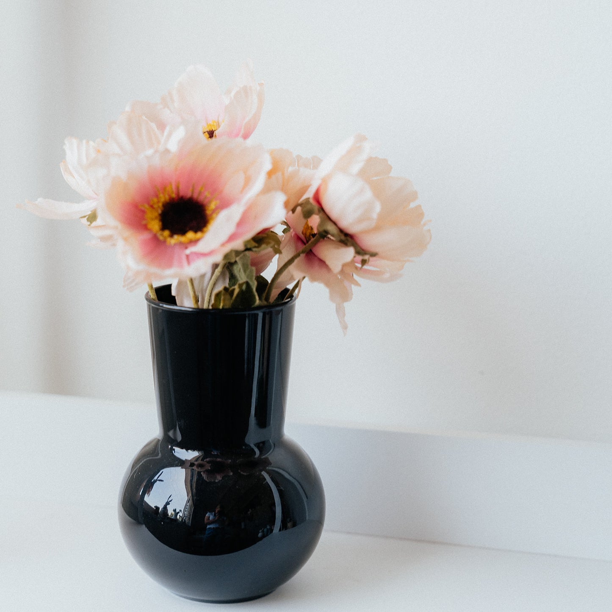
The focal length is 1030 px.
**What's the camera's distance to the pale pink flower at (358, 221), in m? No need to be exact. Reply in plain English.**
Seen from the camera, the pale pink flower at (358, 221) lies at a depth of 0.64 m.

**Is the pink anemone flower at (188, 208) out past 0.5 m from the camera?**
Yes

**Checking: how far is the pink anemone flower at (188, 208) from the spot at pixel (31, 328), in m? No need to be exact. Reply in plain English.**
The distance from the pink anemone flower at (188, 208) to the spot at pixel (31, 328) is 0.40 m.

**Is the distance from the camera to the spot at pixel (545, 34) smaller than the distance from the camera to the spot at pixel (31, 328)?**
Yes

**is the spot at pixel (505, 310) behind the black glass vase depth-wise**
Yes

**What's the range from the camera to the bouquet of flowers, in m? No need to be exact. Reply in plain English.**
The bouquet of flowers has a depth from the camera of 0.64 m.

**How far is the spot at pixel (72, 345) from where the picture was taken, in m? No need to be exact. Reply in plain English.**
The estimated depth of the spot at pixel (72, 345) from the camera is 0.98 m.

